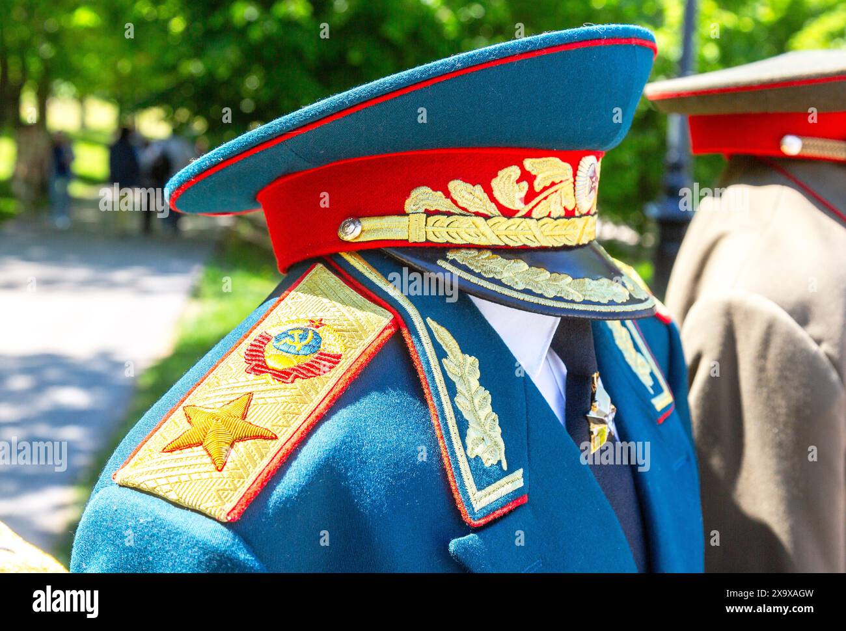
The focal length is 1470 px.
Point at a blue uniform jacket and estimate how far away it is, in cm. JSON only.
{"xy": [426, 467], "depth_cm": 83.1}
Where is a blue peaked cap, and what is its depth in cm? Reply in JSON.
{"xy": [456, 109], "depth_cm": 83.9}
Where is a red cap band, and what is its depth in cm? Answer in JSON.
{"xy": [435, 194], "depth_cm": 86.3}
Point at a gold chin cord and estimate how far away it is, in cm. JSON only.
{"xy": [472, 230], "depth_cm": 86.7}
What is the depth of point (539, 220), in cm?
88.8
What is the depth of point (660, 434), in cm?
101.6
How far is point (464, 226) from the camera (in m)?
0.865
